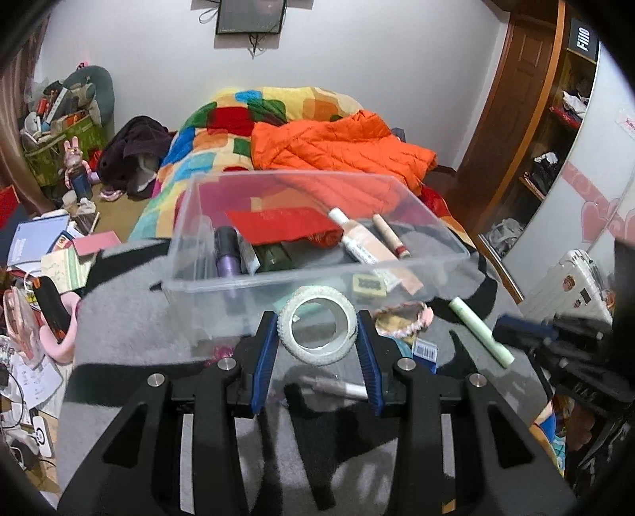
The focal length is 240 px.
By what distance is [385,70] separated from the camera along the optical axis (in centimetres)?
137.1

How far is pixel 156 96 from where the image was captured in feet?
3.626

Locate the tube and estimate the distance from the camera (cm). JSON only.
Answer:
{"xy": [480, 332], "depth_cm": 21.9}

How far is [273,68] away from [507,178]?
162.0 cm

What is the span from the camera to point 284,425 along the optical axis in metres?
0.142

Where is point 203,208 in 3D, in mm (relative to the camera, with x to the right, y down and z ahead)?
(-135, -57, 261)

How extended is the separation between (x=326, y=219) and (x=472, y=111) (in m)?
2.487

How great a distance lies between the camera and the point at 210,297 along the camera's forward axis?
0.143 m

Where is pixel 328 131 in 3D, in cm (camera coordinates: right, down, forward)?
(2.7, -32.8, 58.0)

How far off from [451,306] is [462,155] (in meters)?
2.519

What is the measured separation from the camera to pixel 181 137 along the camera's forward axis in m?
0.627

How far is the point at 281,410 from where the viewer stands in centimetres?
15.0

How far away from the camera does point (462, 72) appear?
1387 millimetres

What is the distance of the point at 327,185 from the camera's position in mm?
293

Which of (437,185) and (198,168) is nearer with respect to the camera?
(198,168)

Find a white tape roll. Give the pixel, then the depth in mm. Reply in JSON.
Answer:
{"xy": [318, 335], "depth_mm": 187}

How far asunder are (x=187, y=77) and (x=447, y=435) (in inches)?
74.46

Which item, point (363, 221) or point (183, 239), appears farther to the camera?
point (363, 221)

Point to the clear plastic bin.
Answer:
(254, 280)

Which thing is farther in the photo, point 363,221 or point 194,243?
point 363,221
